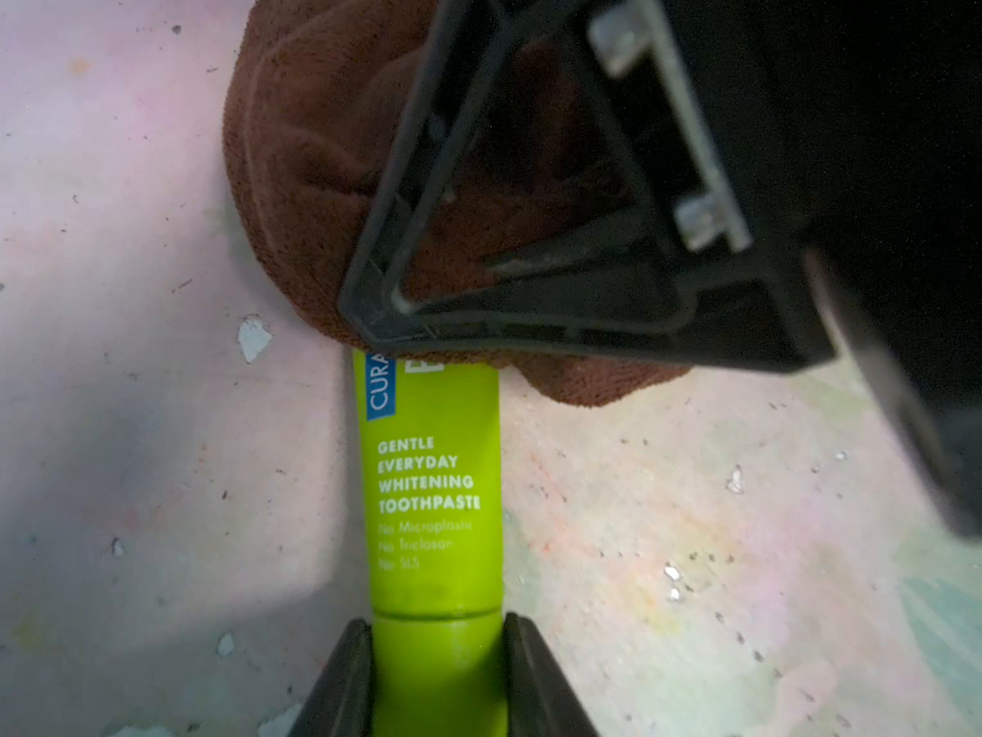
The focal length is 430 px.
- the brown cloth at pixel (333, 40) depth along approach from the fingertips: 61 mm.
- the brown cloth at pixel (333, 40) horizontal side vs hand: Left.
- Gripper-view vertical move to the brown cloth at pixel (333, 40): Up.
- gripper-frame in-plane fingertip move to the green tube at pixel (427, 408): 3 mm left; 41 mm up.
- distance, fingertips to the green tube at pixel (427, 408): 44 mm.
